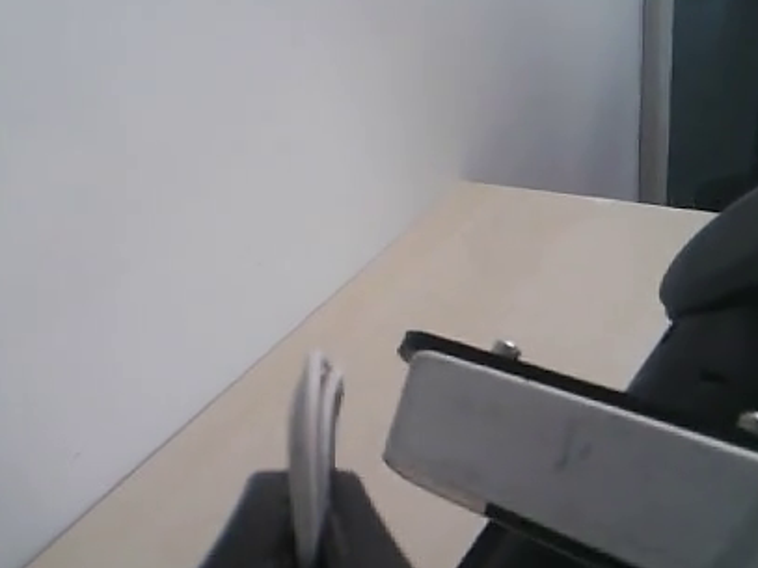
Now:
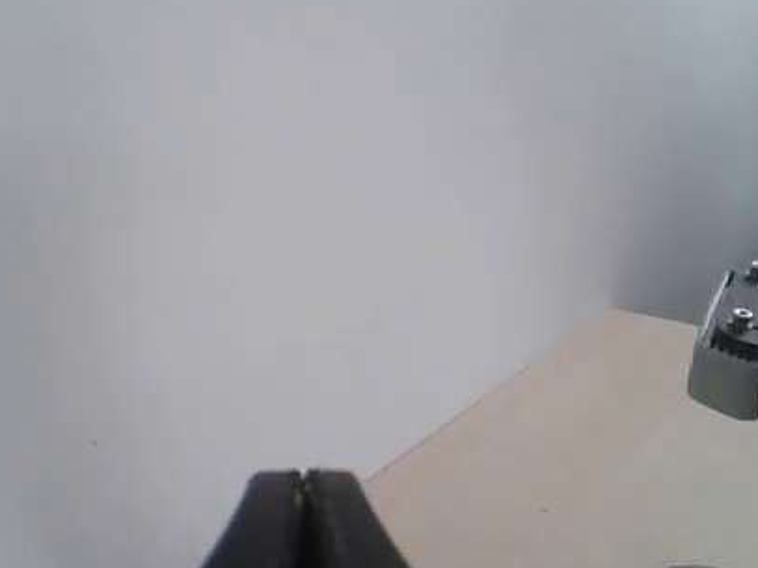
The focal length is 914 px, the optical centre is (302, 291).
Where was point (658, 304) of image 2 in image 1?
[506, 173]
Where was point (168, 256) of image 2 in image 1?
out of view
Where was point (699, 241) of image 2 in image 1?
[543, 104]
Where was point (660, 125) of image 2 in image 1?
out of view
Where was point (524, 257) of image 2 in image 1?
[372, 131]
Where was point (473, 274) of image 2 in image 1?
[320, 152]
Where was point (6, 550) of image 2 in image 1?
out of view
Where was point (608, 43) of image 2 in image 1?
out of view
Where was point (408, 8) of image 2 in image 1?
out of view
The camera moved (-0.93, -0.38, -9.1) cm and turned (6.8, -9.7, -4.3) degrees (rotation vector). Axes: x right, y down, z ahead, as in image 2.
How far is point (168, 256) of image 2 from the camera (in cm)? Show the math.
Same point in image 1: out of view, so can't triangulate
Estimated depth ≈ 62.6 cm
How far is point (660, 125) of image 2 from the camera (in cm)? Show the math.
Same point in image 1: out of view, so can't triangulate
Estimated depth ≈ 101.5 cm
